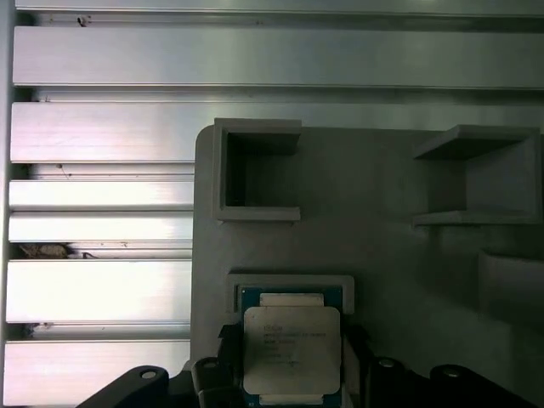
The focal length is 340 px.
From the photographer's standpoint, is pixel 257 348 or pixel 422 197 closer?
pixel 257 348

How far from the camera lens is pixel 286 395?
14.3 cm

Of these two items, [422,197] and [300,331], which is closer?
[300,331]

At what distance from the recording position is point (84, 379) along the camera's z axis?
0.165 metres

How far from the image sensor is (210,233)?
0.163 metres

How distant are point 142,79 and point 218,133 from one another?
2.98 inches

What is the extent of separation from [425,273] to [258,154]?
3.96 inches

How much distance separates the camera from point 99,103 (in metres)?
0.171

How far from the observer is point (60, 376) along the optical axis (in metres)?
0.165

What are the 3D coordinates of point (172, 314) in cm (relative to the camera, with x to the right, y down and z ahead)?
(-4.9, 5.3, 16.7)

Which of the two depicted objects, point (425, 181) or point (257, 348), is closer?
point (257, 348)

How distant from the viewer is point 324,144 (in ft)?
0.547

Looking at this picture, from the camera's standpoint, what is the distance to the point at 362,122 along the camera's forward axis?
17.4 cm

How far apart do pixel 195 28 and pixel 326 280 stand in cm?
14.3

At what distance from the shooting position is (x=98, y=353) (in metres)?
0.165

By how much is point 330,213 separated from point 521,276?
0.085 metres

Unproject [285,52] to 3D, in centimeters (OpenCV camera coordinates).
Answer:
(0.7, -8.1, 17.4)
